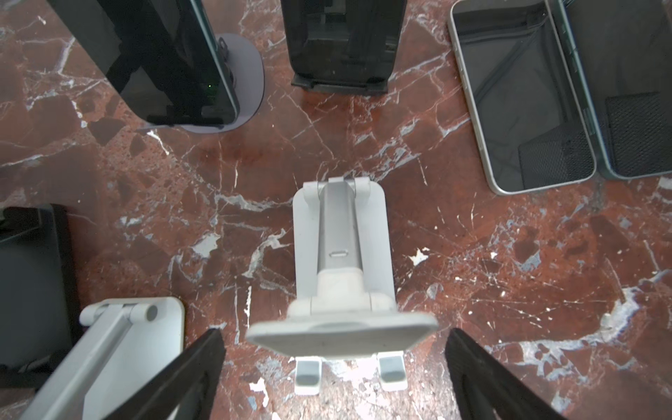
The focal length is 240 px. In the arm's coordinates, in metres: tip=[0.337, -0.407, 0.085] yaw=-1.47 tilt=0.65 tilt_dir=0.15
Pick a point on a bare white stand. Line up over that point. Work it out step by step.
Bare white stand: at (342, 232)
Going straight down, the gripper lands at: (336, 307)
Offset right in the picture ≈ 0.005 m
Offset up in the picture ≈ 0.045 m
Picture right, in the arm's axes = (cos(yaw), sin(yaw)) = (cos(-1.47), sin(-1.47)) = (0.101, -0.995)
Picture up, in the arm's axes = (-sin(yaw), cos(yaw)) = (0.995, 0.101)
Move = offset right × picture right + offset up × picture up = 0.005 × (0.101, -0.995) + 0.045 × (0.995, 0.101) = (0.045, 0.000) m
Goal = tip + move = (0.337, -0.407) + (0.045, 0.000) = (0.382, -0.407) m
Length of the move = √(0.045² + 0.000²) = 0.045 m
Lined up before the move (within 0.02 m)? 0.045 ≥ 0.02, so no
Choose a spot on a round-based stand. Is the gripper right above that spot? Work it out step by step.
Round-based stand: at (246, 69)
Going straight down, the gripper lands at: (336, 307)
Offset right in the picture ≈ -0.073 m
Offset up in the picture ≈ 0.176 m
Picture right, in the arm's axes = (cos(yaw), sin(yaw)) = (cos(-1.47), sin(-1.47)) = (0.101, -0.995)
Picture up, in the arm's axes = (-sin(yaw), cos(yaw)) = (0.995, 0.101)
Move = offset right × picture right + offset up × picture up = -0.073 × (0.101, -0.995) + 0.176 × (0.995, 0.101) = (0.168, 0.090) m
Goal = tip + move = (0.337, -0.407) + (0.168, 0.090) = (0.505, -0.317) m
Length of the move = √(0.168² + 0.090²) = 0.191 m
Lined up (within 0.02 m)? 0.191 ≥ 0.02, so no
